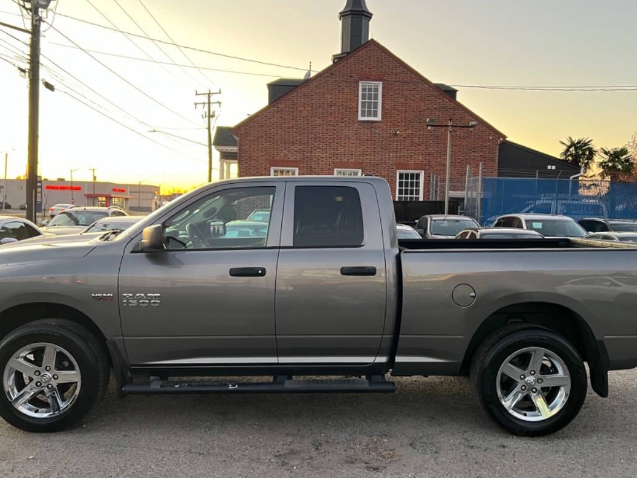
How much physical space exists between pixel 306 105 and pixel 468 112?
816 centimetres

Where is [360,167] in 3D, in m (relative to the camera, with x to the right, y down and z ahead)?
(2.09, -3.60, 26.75)

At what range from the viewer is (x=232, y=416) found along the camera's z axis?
4.42 metres

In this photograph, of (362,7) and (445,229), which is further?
(362,7)

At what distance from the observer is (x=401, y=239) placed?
557cm

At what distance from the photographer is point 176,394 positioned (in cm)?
390

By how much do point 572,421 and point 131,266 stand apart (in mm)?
3718

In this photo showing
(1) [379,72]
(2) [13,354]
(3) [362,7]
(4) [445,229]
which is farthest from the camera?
(3) [362,7]

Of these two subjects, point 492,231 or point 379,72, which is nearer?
point 492,231

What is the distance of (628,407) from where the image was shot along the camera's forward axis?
478cm

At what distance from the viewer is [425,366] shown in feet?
13.5

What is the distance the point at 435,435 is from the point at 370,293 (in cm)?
121

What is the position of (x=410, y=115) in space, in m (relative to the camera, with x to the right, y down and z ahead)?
(4.62, -6.22, 26.71)

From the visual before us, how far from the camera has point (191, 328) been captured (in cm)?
394

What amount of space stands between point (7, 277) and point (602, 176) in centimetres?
5255

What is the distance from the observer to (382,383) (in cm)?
403

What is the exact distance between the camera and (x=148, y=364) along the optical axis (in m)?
4.02

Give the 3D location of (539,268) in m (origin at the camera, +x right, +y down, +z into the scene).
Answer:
(1.64, 0.22, 3.99)

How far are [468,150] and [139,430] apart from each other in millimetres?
25329

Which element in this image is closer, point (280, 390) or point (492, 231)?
point (280, 390)

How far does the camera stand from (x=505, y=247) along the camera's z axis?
5.45m

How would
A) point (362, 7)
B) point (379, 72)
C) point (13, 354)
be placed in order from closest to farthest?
point (13, 354)
point (379, 72)
point (362, 7)

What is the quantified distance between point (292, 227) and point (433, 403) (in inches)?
83.2
